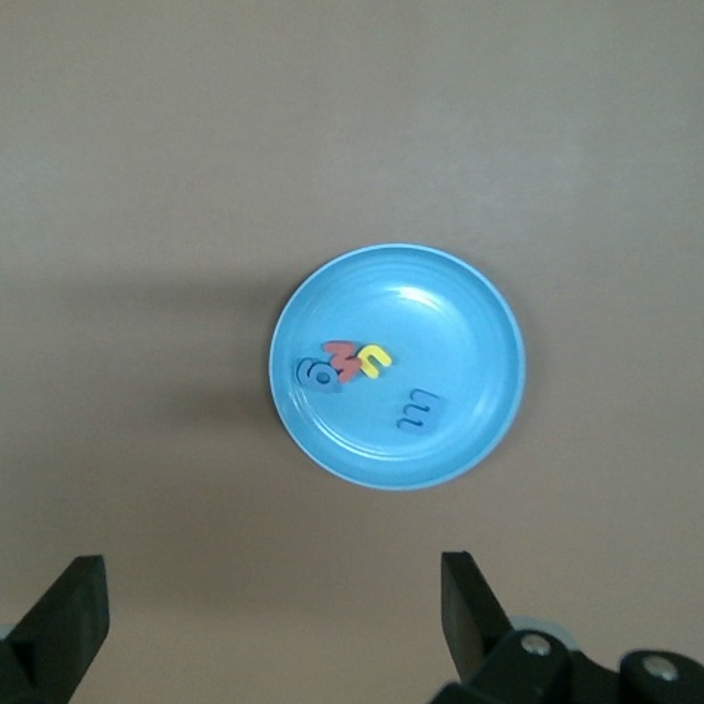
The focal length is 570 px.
**How far is it, along the gripper's heading, from the fingertips to the blue plate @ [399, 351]? (Unit: meters) Number only.**
0.299

**how far left or right do the fingers have to go to be in line with the blue plate
(Unit: meters) Number only. Positive means right.**
0.084

**Homework: in the wrist camera image, how far above or below the gripper axis is the blue plate? (Unit: meters) Number only. Use signs: + is down.**
-0.028

